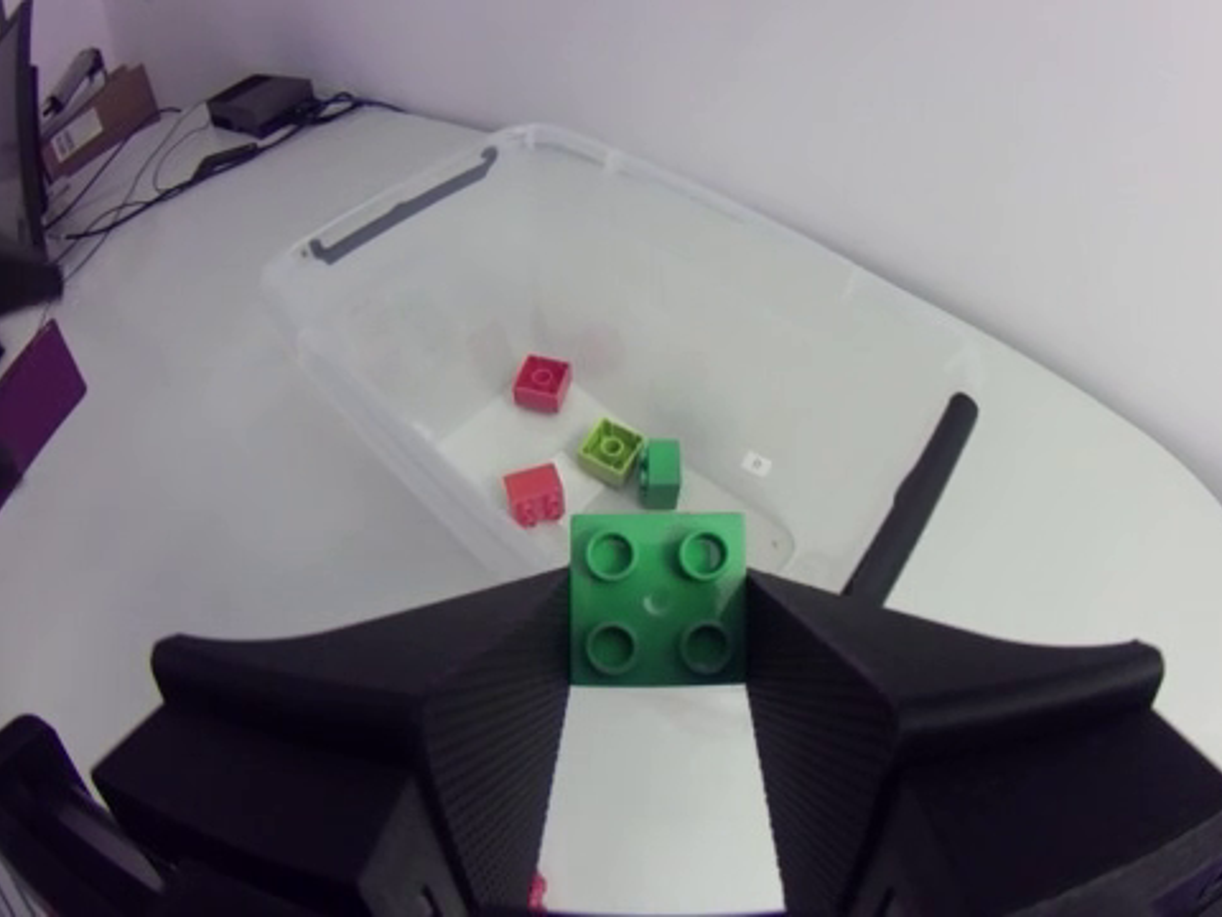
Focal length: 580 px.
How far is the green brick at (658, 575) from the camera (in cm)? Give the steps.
Physical size ≈ 3.0 cm
Opposite edges: (658, 510), (658, 686)
Size in pixels = 686 − 510 = 176 px
Distance from the camera = focal length × physical size / size in pixels = 580 × 3.0 / 176 = 9.9 cm
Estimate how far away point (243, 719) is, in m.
0.036
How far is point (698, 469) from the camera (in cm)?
38.1
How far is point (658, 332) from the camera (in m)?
0.329
